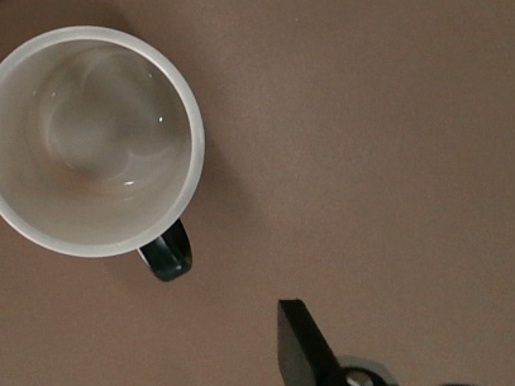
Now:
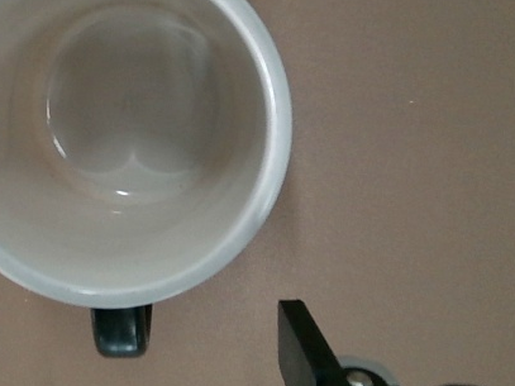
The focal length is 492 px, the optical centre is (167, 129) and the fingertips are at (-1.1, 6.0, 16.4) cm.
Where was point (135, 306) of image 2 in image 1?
[160, 235]
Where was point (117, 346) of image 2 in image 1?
[170, 270]
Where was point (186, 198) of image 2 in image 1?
[176, 162]
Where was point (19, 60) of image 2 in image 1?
[24, 129]
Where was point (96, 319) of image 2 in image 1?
[146, 257]
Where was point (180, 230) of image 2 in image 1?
[171, 182]
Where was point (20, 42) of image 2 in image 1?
[19, 118]
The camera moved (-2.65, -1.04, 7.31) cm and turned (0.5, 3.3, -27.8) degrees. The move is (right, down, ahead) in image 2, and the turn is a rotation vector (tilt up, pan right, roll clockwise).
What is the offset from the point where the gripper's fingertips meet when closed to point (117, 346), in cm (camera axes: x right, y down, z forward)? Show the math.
In image 1: (170, 270)
Lens distortion: small
Without the rotation = (170, 270) rotated by (-0.5, -3.3, 27.8) degrees = (75, 253)
Shift in y = 253 − 346 = -93 px
Pixels from centre = 253 − 129 = 124 px
Depth = (focal length × move down − pixels from centre × move ahead) ÷ shift = (492 × (-1.04) − 124 × 7.31) ÷ (-93) = (-511.68 − 906.44) ÷ (-93) = -1418.12 ÷ (-93) = 15.2 cm
Right of the camera = (x − centre x) × depth ÷ focal length = (117 − 167) × 15.2 ÷ 492 = -1.5 cm
Down from the camera = (y − centre y) × depth ÷ focal length = (346 − 129) × 15.2 ÷ 492 = 6.7 cm
Offset = (right, down, depth) − fingertips = (-1.5, 6.7, 15.2) − (-1.1, 6.0, 16.4) = (-0.4, 0.7, -1.2) cm
Is that point where the fingertips would close? yes
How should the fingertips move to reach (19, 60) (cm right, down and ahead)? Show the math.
In image 1: (24, 129)
Lens distortion: small
Without the rotation = (24, 129) rotated by (-0.5, -3.3, 27.8) degrees = (10, 58)
Shift in x = 10 − 19 = -9 px, too small to triangulate
Estimated depth ≈ 19.1 cm
Right of the camera = (x − centre x) × depth ÷ focal length = (19 − 167) × 19.1 ÷ 492 = -5.7 cm
Down from the camera = (y − centre y) × depth ÷ focal length = (60 − 129) × 19.1 ÷ 492 = -2.7 cm
Offset = (right, down, depth) − fingertips = (-5.7, -2.7, 19.1) − (-1.1, 6.0, 16.4) = (-4.6, -8.7, 2.7) cm
Is that point where the fingertips would close? no
